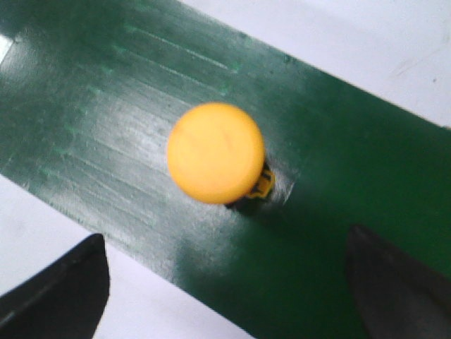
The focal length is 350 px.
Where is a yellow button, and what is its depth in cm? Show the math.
Pixel: (215, 144)
Opposite edges: (215, 102), (215, 203)
Size in the image = 203 − 102 = 101 px
Real size ≈ 3.9 cm
Depth = focal length × real size / size in the image = 350 × 3.9 / 101 = 13.5 cm
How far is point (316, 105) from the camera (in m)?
0.202
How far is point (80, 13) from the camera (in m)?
0.227
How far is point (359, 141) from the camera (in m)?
0.197
